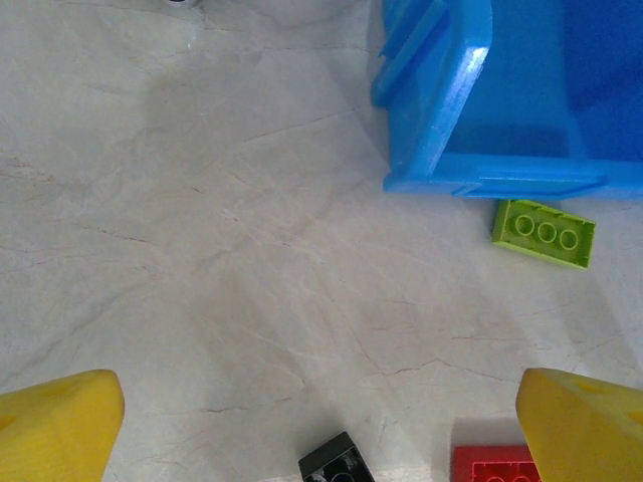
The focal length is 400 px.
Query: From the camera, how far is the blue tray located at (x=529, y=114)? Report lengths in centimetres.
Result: 26.0 centimeters
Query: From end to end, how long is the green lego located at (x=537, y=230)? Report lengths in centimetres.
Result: 6.5 centimeters
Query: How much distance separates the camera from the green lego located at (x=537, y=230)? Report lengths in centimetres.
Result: 24.5 centimeters
